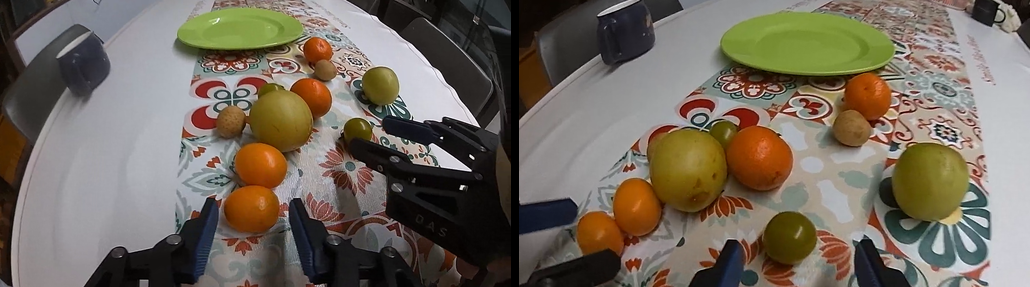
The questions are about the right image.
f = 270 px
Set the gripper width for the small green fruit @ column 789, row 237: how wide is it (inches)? 1.1 in
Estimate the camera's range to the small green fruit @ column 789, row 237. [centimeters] 13.1 cm
